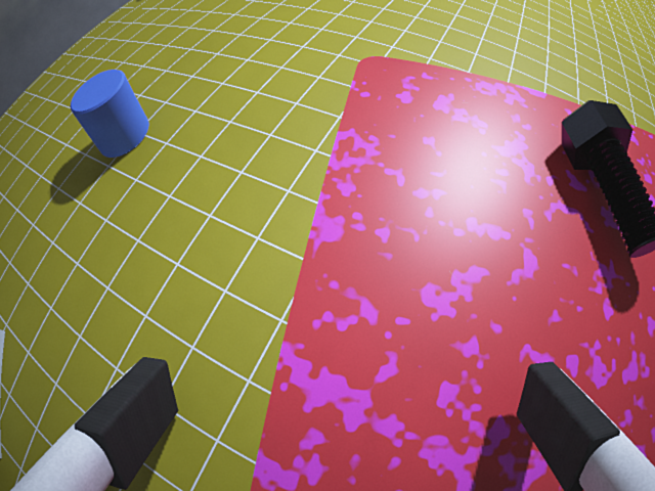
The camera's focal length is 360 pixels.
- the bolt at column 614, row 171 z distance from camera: 11.3 centimetres
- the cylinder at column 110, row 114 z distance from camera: 12.8 centimetres
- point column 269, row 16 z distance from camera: 19.9 centimetres
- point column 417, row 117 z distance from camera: 15.2 centimetres
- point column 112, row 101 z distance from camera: 12.6 centimetres
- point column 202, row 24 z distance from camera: 20.1 centimetres
